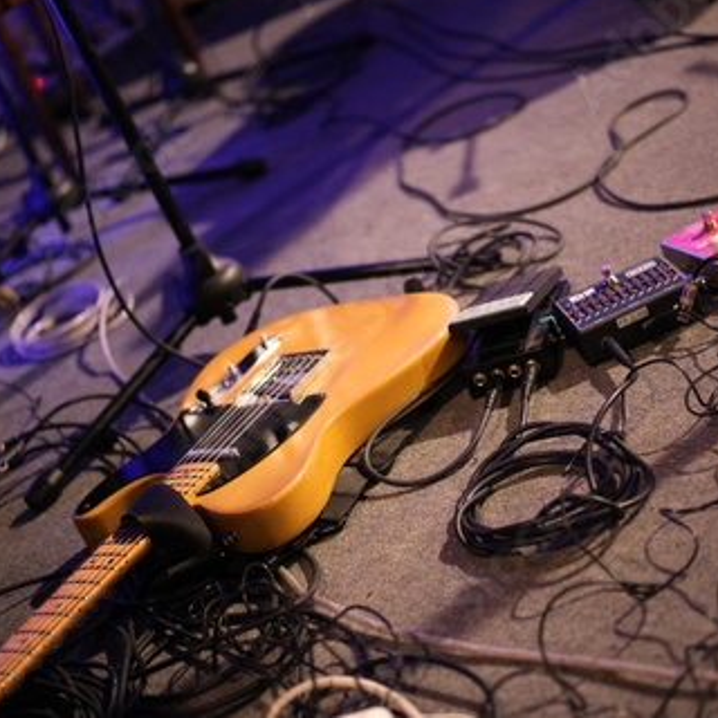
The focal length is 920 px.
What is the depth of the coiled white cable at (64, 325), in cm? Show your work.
Endpoints: (12, 348), (112, 291)
Real span ≈ 27.7 cm
Span in pixels = √((112 − 12)² + (348 − 291)²) = 115 px
Depth = focal length × real span ÷ span in pixels = 920 × 27.7 ÷ 115 = 221.6 cm
